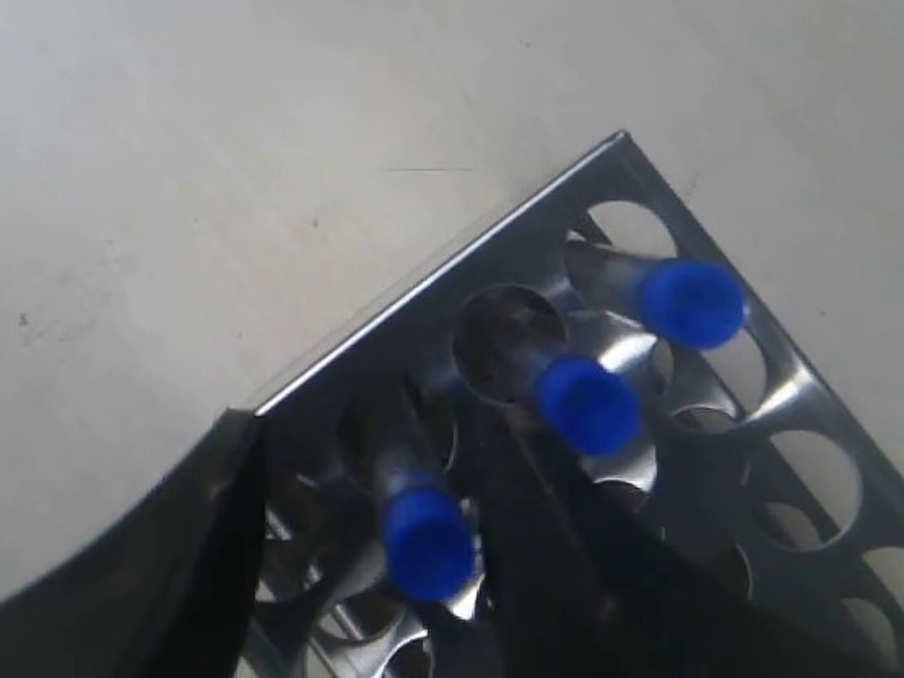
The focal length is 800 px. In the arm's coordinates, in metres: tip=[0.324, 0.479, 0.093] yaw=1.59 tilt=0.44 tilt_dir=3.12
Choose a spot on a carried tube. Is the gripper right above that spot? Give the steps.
Carried tube: at (426, 538)
Where the gripper would land: (377, 467)
Offset right in the image: about 0.005 m
Offset up in the image: about -0.005 m
Image right, in the arm's axes = (cos(yaw), sin(yaw)) = (cos(1.59), sin(1.59)) = (-0.019, 1.000)
Image up, in the arm's axes = (-sin(yaw), cos(yaw)) = (-1.000, -0.019)
Move = offset right * image right + offset up * image up = 0.005 * (-0.019, 1.000) + (-0.005) * (-1.000, -0.019) = (0.005, 0.005) m
New position = tip + move = (0.324, 0.479) + (0.005, 0.005) = (0.329, 0.484) m
Distance to move = sqrt(0.005^2 + 0.005^2) = 0.007 m
Lined up (within 0.02 m)? 0.007 < 0.02, so yes
